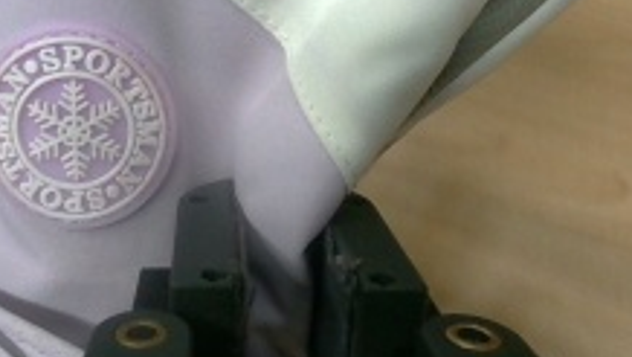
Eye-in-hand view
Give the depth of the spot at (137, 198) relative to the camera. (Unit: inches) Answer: 4.0 in or so.
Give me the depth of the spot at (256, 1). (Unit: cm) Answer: Somewhere near 9.8 cm.
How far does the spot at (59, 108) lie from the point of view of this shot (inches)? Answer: 3.7 in.
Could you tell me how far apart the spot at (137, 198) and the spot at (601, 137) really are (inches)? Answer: I'd say 7.8 in.
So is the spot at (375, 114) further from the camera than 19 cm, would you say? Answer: no
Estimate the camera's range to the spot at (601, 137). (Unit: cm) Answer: Estimated at 24.9 cm.
